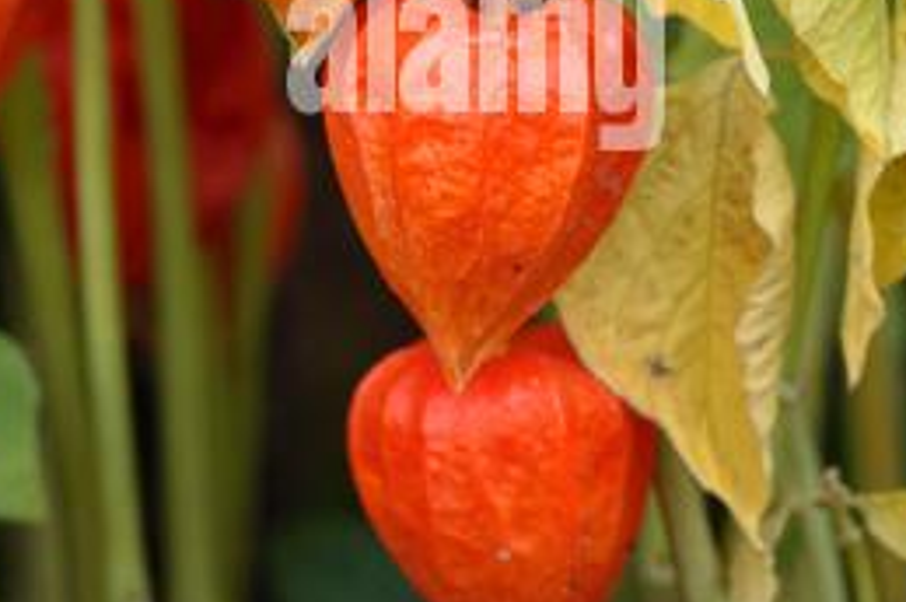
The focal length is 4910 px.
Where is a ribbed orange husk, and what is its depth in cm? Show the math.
Pixel: (477, 166)
Edges: (463, 383), (484, 19)
Apparent size = sqrt((484 - 463)^2 + (383 - 19)^2) = 365 px
Real size: about 5.0 cm
Depth = focal length * real size / apparent size = 4910 * 5.0 / 365 = 67.3 cm
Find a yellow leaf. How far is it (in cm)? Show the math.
Pixel: (701, 288)
Edges: (711, 64), (743, 530)
Apparent size = sqrt((743 - 711)^2 + (530 - 64)^2) = 467 px
Real size: about 7.0 cm
Depth = focal length * real size / apparent size = 4910 * 7.0 / 467 = 73.6 cm
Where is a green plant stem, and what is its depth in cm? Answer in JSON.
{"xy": [180, 351], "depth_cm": 92.8}
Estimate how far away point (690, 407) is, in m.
0.737
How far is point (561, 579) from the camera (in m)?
0.719
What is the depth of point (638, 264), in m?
0.745
